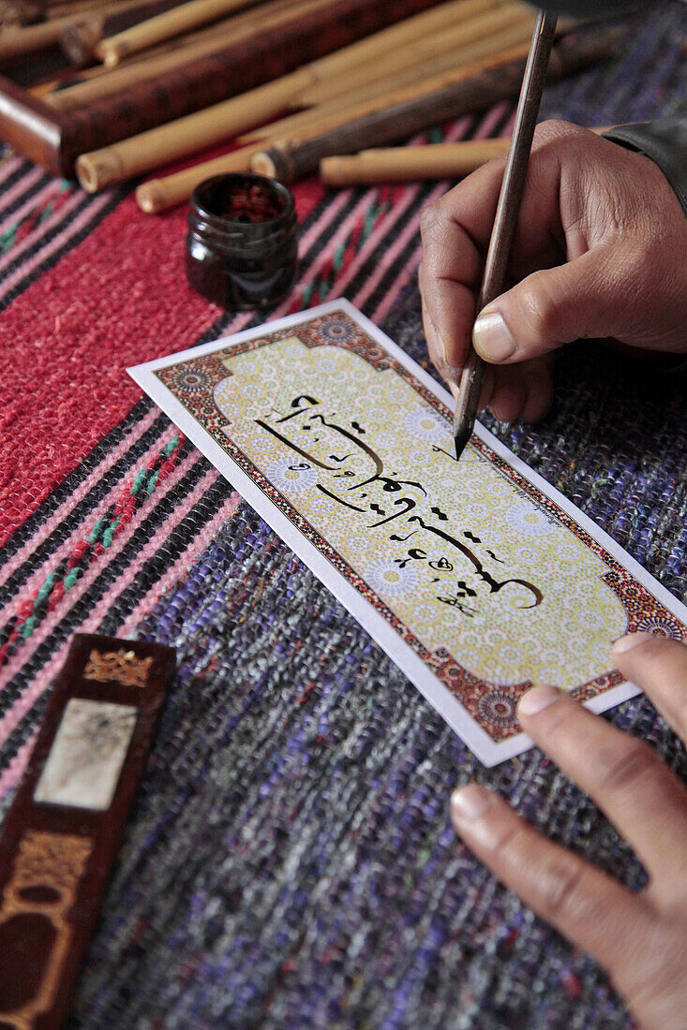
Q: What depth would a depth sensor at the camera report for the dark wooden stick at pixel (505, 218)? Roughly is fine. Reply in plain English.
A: The image puts the dark wooden stick at pixel (505, 218) at a depth of 478 mm.
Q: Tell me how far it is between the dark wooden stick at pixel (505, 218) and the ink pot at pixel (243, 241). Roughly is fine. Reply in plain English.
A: distance from the dark wooden stick at pixel (505, 218) to the ink pot at pixel (243, 241) is roughly 110 mm
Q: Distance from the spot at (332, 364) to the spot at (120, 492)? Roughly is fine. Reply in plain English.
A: Between the spot at (120, 492) and the spot at (332, 364), the distance is 100 mm.
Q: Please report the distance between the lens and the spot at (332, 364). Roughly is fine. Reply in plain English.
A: The spot at (332, 364) lies at roughly 536 mm from the camera.
